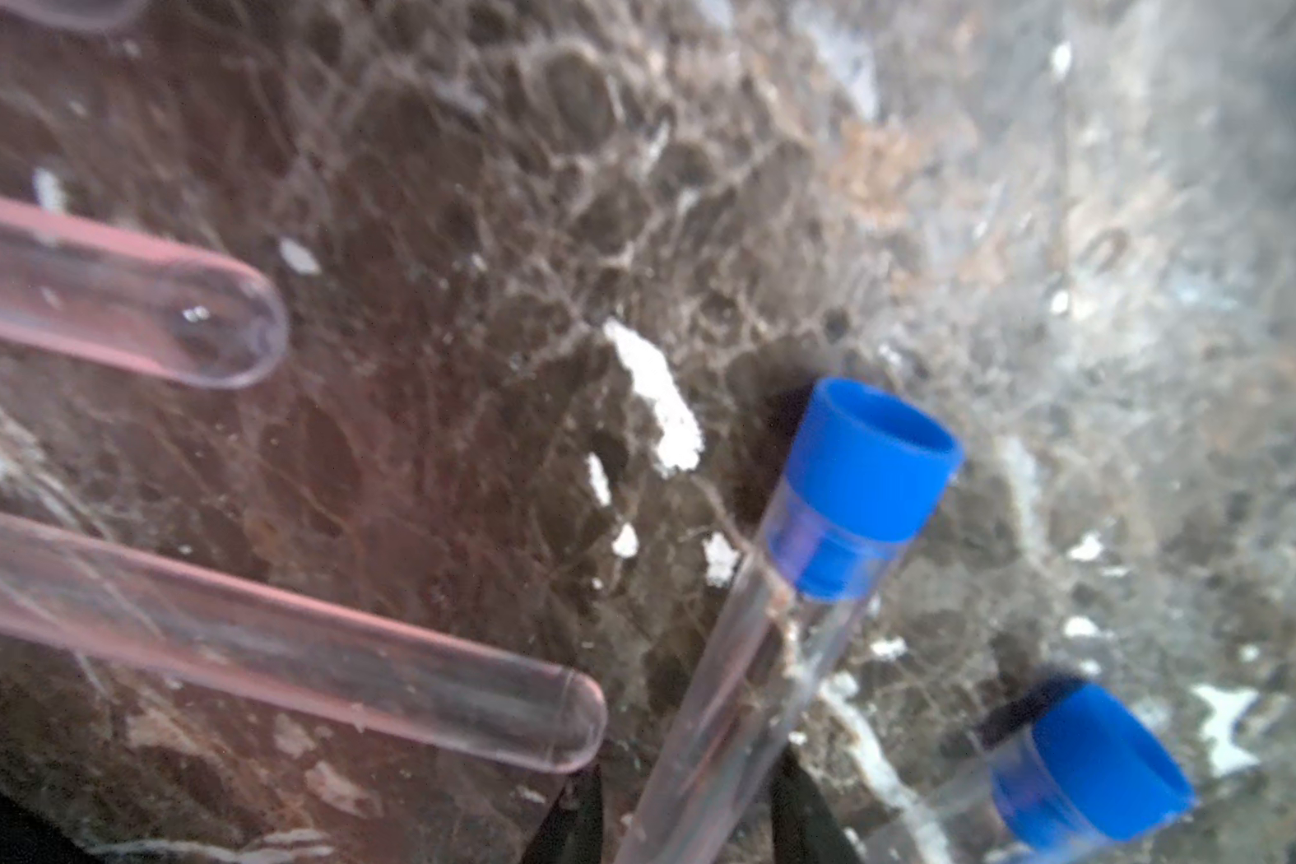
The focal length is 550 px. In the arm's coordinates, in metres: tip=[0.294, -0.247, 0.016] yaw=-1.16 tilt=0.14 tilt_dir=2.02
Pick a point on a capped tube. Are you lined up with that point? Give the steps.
Capped tube: pixel (726, 683)
Going straight down, the gripper lands at: (681, 791)
Error right in the image ≈ 0.007 m
Error up in the image ≈ 0.025 m
Image right, in the arm's axes = (cos(yaw), sin(yaw)) = (cos(-1.16), sin(-1.16)) = (0.399, -0.917)
Image up, in the arm's axes = (-sin(yaw), cos(yaw)) = (0.917, 0.399)
Move = error right · image right + error up · image up = 0.007 · (0.399, -0.917) + 0.025 · (0.917, 0.399) = (0.026, 0.004) m
Goal = tip + move = (0.294, -0.247) + (0.026, 0.004) = (0.320, -0.243) m
Distance to move = √(0.026² + 0.004²) = 0.026 m
Lined up (within 0.02 m)? 0.026 ≥ 0.02, so no
